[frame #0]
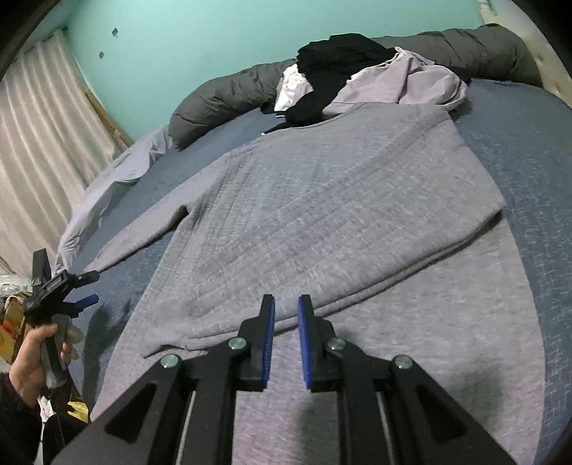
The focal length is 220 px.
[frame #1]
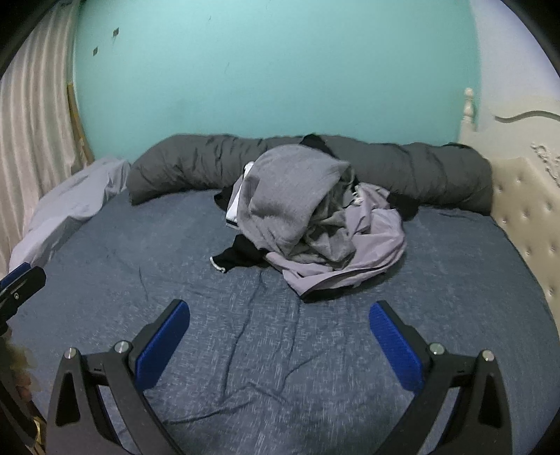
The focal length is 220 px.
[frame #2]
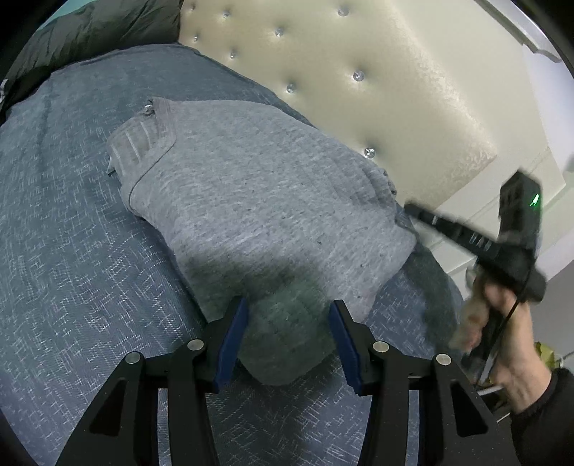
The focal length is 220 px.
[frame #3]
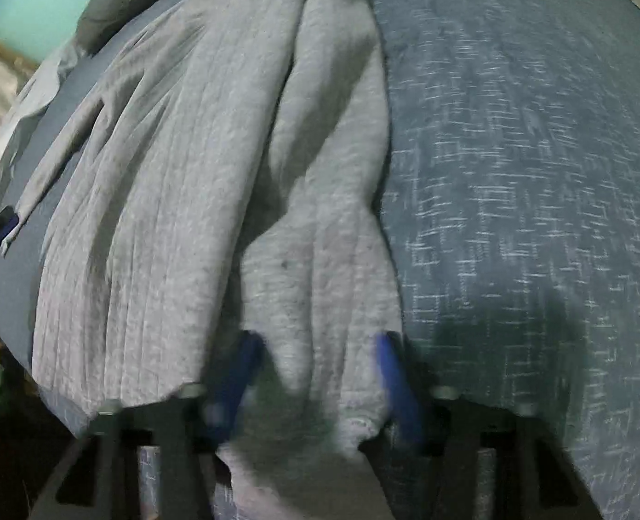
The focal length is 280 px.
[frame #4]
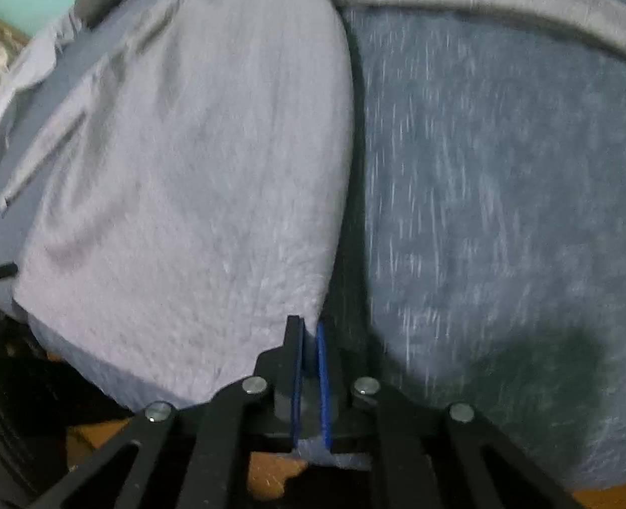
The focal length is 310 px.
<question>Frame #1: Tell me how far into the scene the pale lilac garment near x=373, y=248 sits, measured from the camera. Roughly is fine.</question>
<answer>48 centimeters.</answer>
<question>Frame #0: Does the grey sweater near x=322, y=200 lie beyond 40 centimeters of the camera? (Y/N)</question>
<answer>N.</answer>
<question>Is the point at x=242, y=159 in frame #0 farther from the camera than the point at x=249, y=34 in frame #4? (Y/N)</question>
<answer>Y.</answer>
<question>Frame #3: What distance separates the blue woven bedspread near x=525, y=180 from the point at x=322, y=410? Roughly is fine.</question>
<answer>15 centimeters.</answer>
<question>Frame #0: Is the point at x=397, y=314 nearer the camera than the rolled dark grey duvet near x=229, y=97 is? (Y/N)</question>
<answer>Y.</answer>
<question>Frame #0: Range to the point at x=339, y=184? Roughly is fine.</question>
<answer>25 centimeters.</answer>
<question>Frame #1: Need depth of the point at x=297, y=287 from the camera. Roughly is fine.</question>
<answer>45 centimeters.</answer>
